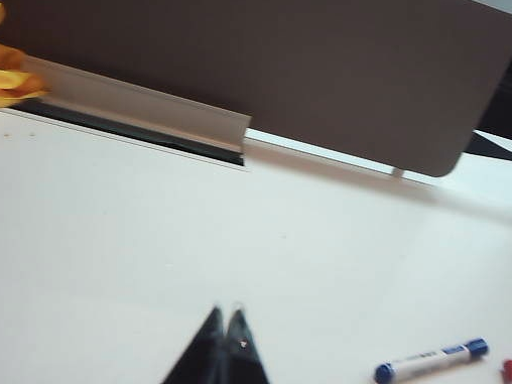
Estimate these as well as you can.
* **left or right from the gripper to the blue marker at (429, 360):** right
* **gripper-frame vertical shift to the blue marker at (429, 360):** 28.7 cm down
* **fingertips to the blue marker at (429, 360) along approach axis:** 20.1 cm
